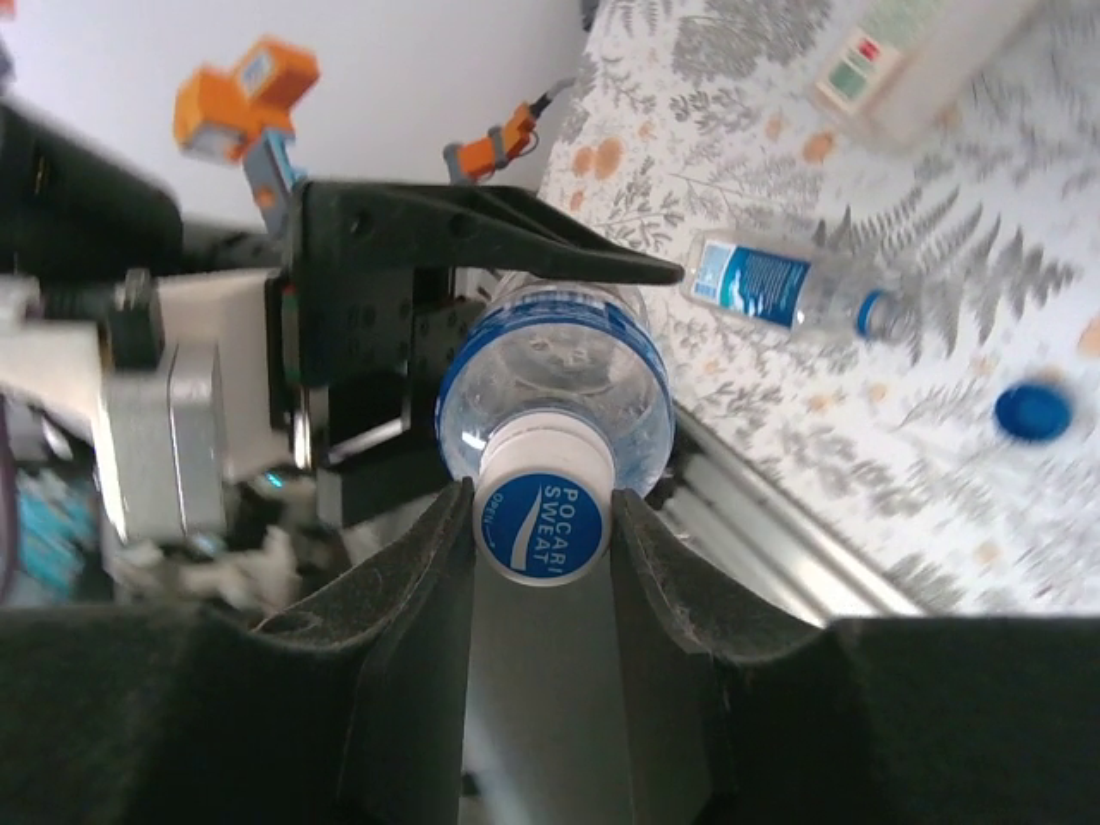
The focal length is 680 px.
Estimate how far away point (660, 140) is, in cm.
58.3
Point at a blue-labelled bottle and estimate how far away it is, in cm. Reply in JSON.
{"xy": [556, 416], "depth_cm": 15.4}
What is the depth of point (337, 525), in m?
0.211
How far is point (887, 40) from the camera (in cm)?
35.2
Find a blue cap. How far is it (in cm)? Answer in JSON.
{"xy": [1033, 411], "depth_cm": 33.7}
